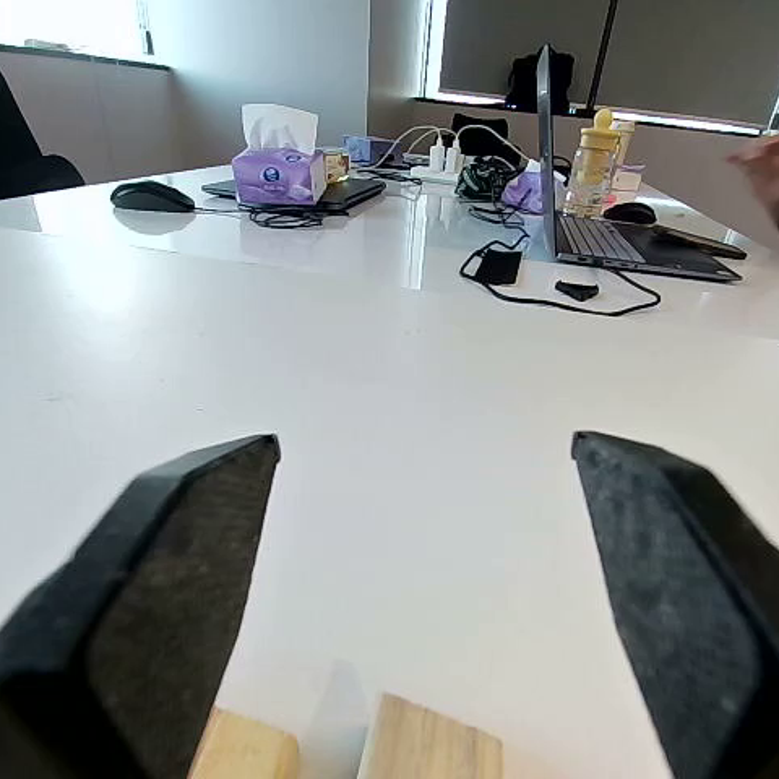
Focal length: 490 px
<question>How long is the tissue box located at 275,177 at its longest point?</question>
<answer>approx. 128 mm</answer>
